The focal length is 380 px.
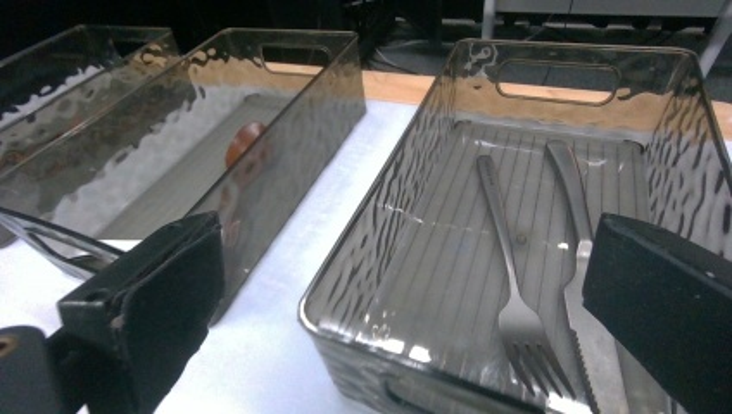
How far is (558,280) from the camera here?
22.3 centimetres

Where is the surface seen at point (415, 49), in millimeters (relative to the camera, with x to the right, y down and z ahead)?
(256, -806, 1917)

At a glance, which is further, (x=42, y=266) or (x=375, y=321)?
(x=42, y=266)

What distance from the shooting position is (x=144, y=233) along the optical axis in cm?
29.5

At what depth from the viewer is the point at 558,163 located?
287 millimetres

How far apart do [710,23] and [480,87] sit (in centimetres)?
185.6

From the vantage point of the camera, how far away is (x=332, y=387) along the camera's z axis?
0.644 feet

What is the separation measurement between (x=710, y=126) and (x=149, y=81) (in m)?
0.39

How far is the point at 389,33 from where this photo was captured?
1998 mm

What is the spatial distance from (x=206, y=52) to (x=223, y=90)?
0.137 ft

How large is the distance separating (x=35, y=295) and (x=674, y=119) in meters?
0.45

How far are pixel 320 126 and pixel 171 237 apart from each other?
0.24 metres

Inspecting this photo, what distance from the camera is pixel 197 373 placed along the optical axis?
0.21 m

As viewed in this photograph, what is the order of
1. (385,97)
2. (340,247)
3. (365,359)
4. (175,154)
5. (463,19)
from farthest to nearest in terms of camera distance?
1. (463,19)
2. (385,97)
3. (175,154)
4. (340,247)
5. (365,359)

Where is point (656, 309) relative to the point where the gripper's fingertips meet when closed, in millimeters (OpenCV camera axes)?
(46, 13, -42)

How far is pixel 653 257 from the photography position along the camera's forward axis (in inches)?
2.75

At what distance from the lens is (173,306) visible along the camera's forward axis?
0.07 m

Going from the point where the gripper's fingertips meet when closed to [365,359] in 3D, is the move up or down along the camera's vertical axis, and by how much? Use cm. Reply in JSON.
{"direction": "down", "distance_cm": 4.8}

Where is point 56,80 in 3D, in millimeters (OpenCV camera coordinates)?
(-368, -150, 443)

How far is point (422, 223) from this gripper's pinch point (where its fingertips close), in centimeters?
15.8

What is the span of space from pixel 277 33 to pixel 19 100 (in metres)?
0.31

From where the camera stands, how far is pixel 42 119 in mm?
310

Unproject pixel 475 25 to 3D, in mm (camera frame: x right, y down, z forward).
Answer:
(556, -914, 1881)

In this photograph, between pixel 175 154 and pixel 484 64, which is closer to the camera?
pixel 484 64

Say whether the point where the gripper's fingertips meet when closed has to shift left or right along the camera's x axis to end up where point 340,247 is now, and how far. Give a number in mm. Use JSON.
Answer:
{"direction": "left", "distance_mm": 19}

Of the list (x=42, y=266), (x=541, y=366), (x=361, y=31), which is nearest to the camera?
(x=541, y=366)

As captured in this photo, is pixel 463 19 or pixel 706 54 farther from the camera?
pixel 463 19
